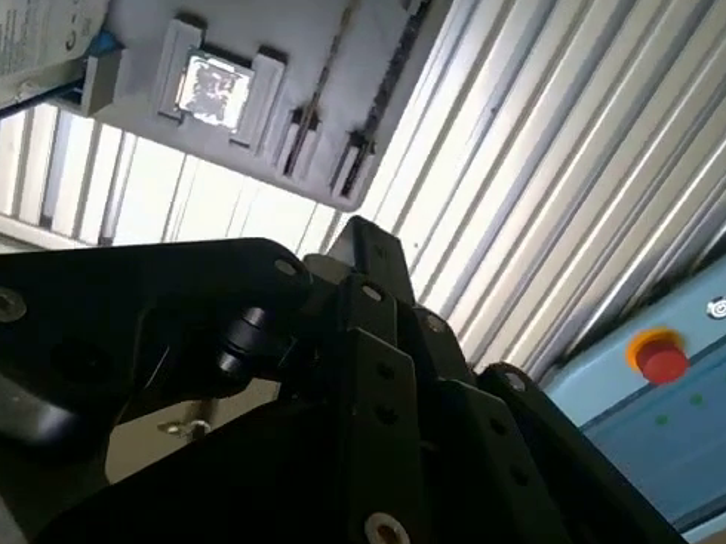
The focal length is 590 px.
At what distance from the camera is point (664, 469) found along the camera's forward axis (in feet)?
1.51

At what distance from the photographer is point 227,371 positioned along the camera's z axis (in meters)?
0.10

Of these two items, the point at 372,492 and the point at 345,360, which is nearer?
the point at 372,492

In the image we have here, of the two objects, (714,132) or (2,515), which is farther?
(714,132)

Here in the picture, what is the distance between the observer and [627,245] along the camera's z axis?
39.7 cm

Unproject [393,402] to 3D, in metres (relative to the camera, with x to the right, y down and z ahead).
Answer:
(0.004, 0.019, 0.085)

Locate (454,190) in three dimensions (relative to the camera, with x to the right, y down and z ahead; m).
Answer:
(0.058, -0.052, 0.375)

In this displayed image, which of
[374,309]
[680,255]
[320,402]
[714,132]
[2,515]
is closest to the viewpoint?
[2,515]

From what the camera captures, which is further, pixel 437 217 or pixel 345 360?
pixel 437 217

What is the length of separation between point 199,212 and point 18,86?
144 mm

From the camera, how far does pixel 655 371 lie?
1.266 ft

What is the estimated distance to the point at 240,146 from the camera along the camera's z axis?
341mm

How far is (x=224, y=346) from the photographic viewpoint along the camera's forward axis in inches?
4.09

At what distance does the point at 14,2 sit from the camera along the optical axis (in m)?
0.22

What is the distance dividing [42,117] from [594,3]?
1.073 feet

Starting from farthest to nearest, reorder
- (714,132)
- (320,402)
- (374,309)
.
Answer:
(714,132), (374,309), (320,402)

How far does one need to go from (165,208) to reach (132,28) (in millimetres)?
111

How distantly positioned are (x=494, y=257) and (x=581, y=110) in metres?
0.11

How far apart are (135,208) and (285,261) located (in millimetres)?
298

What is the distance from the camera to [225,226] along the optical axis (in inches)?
15.14

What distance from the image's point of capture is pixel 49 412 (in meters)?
0.06

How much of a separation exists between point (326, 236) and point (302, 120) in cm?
9.0

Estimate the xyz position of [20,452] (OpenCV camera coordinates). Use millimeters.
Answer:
(-40, 21, 66)
